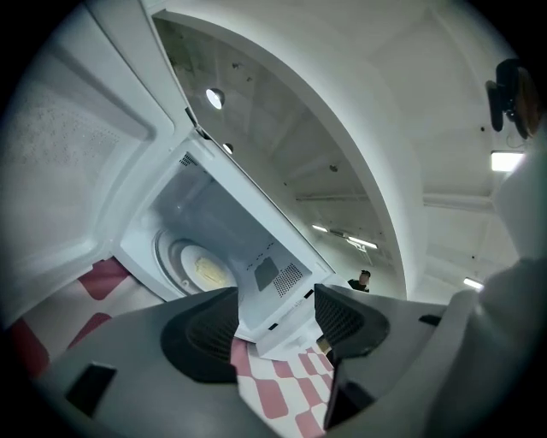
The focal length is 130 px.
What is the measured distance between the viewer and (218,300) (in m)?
0.061

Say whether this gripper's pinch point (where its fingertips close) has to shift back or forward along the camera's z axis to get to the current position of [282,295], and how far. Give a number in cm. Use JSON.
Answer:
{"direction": "forward", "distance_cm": 12.0}

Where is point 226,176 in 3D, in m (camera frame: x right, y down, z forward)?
(-0.061, -0.057, 0.153)

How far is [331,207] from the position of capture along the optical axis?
4.100 m

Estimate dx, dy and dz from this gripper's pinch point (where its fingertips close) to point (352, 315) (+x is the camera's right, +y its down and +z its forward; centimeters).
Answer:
(3.0, -0.8, -6.1)

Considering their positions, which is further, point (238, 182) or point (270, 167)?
point (270, 167)

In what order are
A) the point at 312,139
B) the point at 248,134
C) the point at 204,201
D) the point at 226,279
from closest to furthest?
the point at 226,279
the point at 204,201
the point at 312,139
the point at 248,134

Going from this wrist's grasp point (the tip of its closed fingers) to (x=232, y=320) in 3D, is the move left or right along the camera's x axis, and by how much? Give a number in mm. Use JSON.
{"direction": "left", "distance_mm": 37}

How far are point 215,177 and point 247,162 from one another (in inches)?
206.80

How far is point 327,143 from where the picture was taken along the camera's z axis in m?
2.407

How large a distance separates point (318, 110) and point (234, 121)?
437.8 centimetres

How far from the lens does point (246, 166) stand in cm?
479.9

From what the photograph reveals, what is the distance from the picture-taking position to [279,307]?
0.706 ft

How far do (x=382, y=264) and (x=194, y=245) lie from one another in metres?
5.724

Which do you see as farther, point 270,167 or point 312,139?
point 270,167

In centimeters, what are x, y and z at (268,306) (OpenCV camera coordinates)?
(-1.2, 17.1, 23.1)

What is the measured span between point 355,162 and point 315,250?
142.4 centimetres

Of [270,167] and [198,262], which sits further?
[270,167]

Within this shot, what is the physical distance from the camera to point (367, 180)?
4.065 ft

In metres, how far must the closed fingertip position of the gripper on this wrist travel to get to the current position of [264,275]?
0.234

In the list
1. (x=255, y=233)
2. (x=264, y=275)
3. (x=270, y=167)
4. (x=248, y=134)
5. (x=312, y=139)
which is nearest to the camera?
(x=264, y=275)

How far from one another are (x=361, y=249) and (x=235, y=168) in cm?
496.2

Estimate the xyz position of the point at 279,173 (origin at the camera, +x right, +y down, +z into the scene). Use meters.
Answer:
(0.211, -1.974, 5.072)

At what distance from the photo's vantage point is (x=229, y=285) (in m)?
0.276

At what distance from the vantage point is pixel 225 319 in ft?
0.213

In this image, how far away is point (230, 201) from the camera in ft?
1.296

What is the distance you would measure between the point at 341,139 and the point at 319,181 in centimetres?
277.6
